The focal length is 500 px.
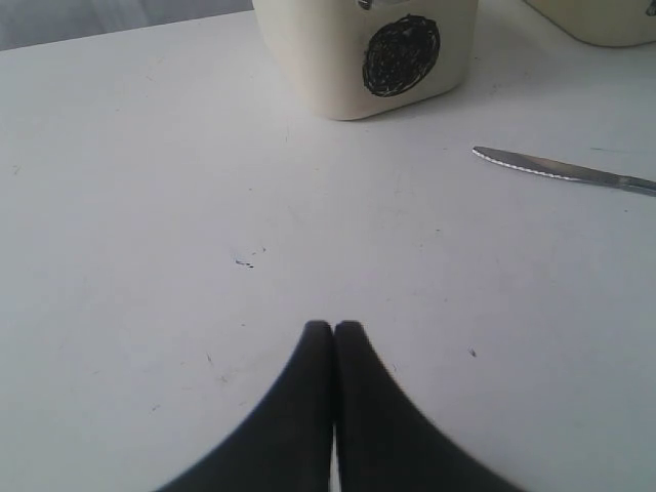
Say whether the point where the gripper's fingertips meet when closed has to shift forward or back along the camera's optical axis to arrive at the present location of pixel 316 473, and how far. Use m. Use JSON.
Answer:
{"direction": "back", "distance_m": 0.057}

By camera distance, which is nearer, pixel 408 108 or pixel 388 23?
pixel 388 23

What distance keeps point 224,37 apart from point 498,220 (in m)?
0.41

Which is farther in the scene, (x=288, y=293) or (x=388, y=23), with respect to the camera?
(x=388, y=23)

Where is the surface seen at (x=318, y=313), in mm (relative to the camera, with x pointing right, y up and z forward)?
(-4, -49, 277)

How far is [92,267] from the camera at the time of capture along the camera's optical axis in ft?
1.07

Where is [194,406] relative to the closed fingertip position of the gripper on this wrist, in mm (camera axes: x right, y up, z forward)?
(-65, -56, 123)

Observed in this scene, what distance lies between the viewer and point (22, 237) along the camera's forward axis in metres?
0.36

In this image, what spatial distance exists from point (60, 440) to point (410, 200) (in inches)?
9.40

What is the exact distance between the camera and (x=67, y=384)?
260 millimetres

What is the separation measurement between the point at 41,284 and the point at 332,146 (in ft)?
0.74

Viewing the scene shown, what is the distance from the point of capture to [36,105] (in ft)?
1.66

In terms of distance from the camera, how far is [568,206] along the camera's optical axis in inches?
12.63

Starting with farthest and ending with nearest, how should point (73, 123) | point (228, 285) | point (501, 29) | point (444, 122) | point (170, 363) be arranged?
point (501, 29), point (73, 123), point (444, 122), point (228, 285), point (170, 363)

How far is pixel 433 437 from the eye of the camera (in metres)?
0.07

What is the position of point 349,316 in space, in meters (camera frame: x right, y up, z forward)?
(0.012, -0.050, 0.273)

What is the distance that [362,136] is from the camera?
40.8cm

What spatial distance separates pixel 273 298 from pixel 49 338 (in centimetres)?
12.6

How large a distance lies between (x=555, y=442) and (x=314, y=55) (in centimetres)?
28.8

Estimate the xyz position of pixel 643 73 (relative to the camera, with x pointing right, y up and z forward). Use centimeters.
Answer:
(27.0, 12.8, 43.4)

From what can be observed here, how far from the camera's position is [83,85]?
1.728ft

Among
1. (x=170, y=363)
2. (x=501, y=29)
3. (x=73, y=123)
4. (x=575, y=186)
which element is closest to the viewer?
(x=170, y=363)

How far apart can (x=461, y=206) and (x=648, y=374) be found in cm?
14.0

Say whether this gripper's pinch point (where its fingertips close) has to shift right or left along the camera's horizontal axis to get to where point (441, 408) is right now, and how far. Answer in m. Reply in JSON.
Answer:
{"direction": "right", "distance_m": 0.050}

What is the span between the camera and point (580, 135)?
377 mm

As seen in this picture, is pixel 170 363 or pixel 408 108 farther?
pixel 408 108

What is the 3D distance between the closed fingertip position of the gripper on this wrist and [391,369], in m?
0.14
